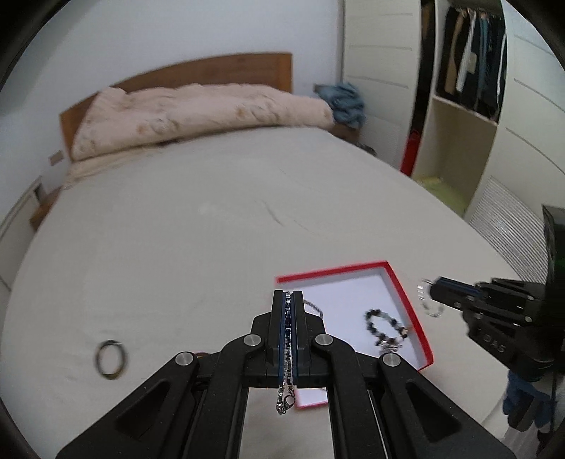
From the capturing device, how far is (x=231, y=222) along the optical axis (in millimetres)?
510

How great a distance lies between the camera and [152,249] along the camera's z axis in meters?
0.442

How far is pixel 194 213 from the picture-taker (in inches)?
21.28

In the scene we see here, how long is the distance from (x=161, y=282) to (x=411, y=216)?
2.101 ft

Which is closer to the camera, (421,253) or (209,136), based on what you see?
(421,253)

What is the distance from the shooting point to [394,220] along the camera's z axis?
1.726 ft

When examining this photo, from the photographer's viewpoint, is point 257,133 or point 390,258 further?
point 257,133

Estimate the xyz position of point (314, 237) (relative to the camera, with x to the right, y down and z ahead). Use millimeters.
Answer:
(61, -6, 474)

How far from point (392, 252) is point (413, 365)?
252 millimetres

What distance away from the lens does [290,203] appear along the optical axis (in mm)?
571

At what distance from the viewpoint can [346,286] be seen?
14.64 inches

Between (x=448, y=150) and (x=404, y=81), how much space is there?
69.6 cm

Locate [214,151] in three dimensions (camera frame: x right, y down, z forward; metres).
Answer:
(-0.326, -0.402, 0.887)

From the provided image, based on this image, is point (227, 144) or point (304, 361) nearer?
point (304, 361)

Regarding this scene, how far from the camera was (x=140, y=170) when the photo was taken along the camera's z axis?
2.635 ft

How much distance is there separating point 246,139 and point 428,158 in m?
1.284

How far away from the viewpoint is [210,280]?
38.6cm

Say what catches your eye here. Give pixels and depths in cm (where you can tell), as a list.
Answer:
- grey sheet (177, 247): 44.7 cm
- open wardrobe (466, 71)
- box (332, 270): 35.9 cm
- silver chain necklace (285, 401)
- black beaded bracelet (385, 327)
- hoop (424, 295)
